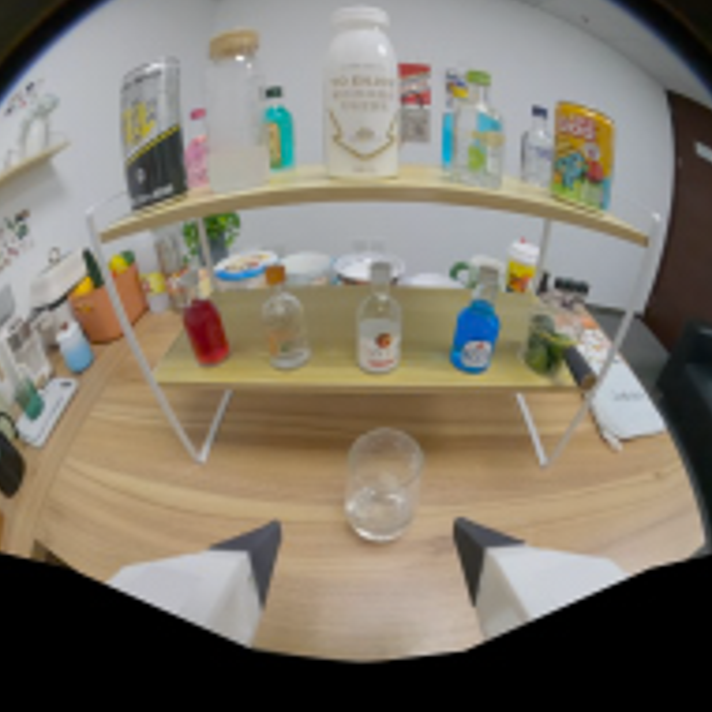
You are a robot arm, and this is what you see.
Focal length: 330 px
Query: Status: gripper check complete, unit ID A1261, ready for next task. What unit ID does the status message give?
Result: The unit ID is A1261.
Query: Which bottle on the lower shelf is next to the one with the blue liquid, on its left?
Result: A clear bottle with a white label is just to the left of the blue one.
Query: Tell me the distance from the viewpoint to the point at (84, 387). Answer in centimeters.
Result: 52.2
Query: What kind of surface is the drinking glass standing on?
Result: A wooden tabletop.
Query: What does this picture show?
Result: A gripper faces a clear glass on a wooden table, with a two-level rack of colourful bottles and cans behind it.
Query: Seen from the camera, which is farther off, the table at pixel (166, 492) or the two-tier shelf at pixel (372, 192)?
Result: table
